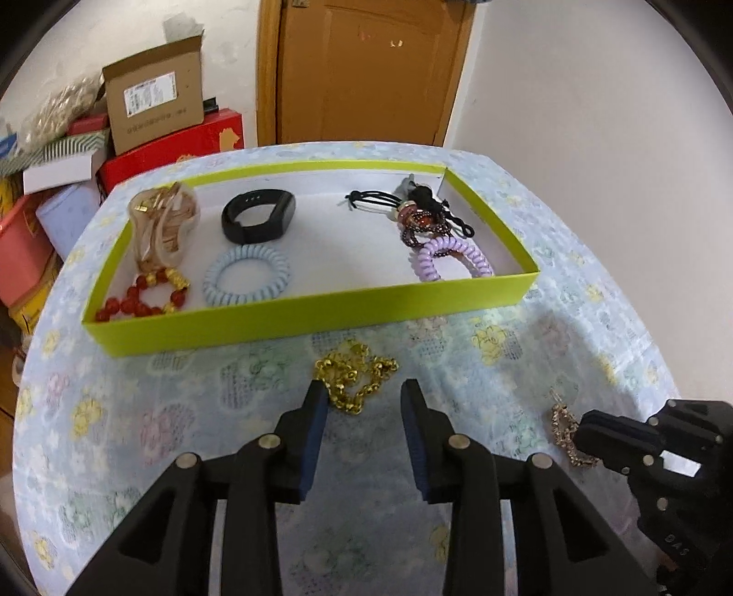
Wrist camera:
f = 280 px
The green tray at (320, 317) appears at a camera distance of 138 millimetres.
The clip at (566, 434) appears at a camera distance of 120 millimetres.
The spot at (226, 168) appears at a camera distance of 268 millimetres.
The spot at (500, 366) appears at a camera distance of 148 millimetres.
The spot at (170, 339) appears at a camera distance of 120 millimetres.
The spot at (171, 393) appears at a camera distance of 115 millimetres.
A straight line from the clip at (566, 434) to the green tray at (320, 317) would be 154 millimetres long.
